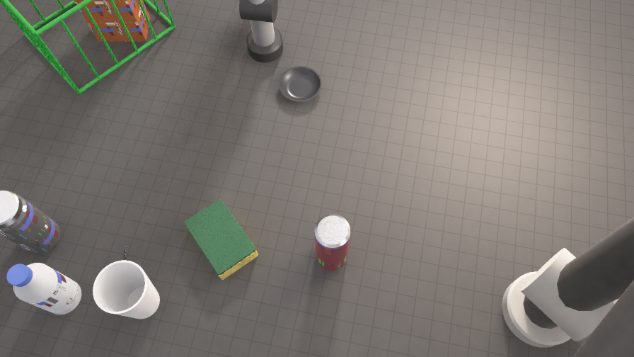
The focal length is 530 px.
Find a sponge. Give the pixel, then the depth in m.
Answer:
(221, 239), 0.885 m

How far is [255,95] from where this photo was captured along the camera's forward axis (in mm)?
1045

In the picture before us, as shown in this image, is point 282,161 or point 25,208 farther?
point 282,161

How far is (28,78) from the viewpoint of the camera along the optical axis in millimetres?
1069

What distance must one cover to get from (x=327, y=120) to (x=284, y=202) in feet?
0.606

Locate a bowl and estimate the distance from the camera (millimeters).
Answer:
[300, 83], 1050 millimeters

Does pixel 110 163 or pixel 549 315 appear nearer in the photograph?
pixel 549 315

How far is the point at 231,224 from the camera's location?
89.5cm

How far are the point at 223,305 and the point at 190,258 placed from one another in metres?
0.102

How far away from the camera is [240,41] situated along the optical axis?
1101 mm

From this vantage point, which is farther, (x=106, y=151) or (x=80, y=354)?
(x=106, y=151)

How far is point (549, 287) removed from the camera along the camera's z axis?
72.1cm

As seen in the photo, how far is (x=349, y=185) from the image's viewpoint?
0.961 m

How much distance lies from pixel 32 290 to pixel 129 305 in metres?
0.154

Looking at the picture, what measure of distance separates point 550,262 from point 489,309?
0.153m

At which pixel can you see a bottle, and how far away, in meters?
(44, 287), 0.781 meters

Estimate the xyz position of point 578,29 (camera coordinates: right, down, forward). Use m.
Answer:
(0.540, -0.308, 1.102)

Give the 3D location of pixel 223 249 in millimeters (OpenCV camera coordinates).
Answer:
(-154, 117, 877)

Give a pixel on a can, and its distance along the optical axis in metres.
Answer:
(332, 241), 0.778 metres

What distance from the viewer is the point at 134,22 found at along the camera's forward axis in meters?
1.051

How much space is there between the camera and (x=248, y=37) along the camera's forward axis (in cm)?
106.1
